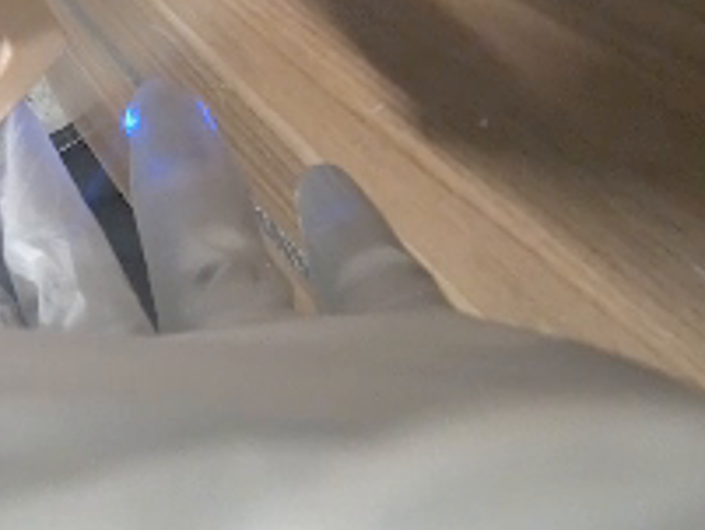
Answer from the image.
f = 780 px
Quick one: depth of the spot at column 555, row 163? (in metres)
It's 0.189 metres away.
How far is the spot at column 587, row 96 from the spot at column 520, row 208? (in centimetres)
Close to 4.1 centimetres.
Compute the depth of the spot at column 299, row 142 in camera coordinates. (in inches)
It's 11.8 inches away.
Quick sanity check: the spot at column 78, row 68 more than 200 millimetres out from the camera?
yes
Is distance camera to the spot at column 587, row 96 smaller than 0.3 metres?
yes
